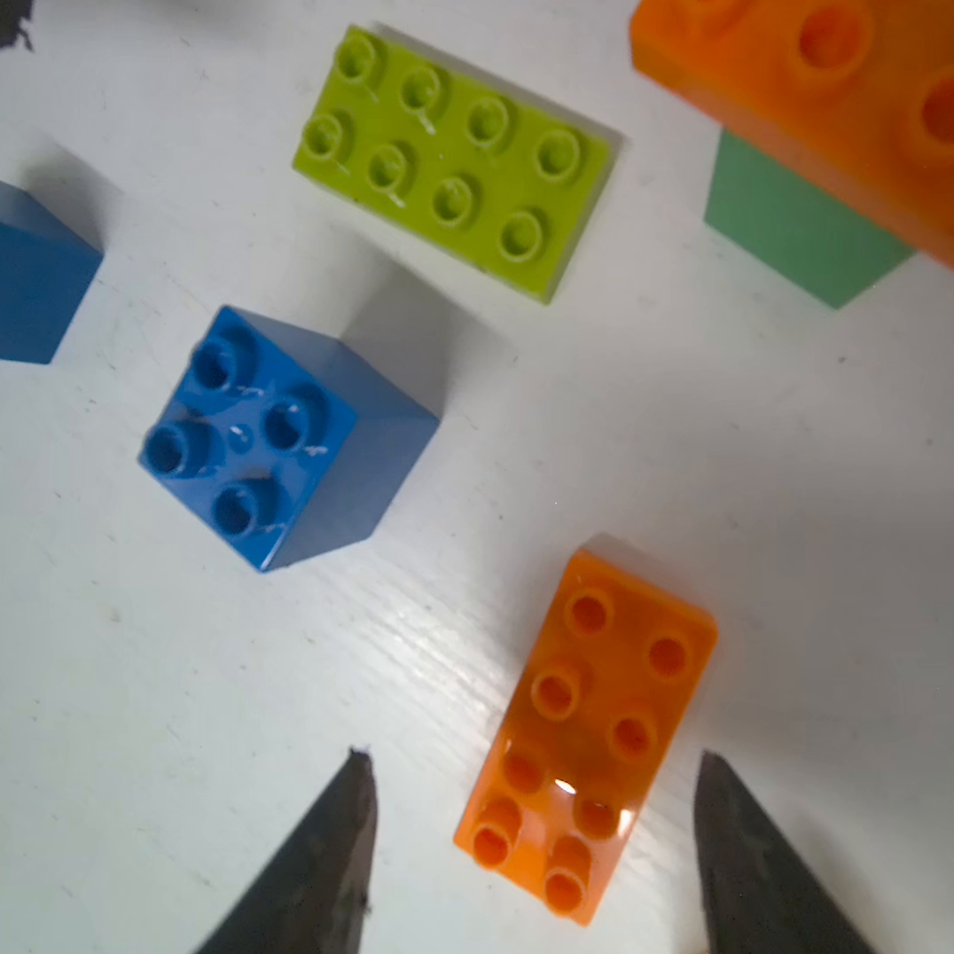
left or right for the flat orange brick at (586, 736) Right for the flat orange brick at (586, 736).
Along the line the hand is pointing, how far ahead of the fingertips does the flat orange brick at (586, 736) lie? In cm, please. The flat orange brick at (586, 736) is 1.9 centimeters ahead.
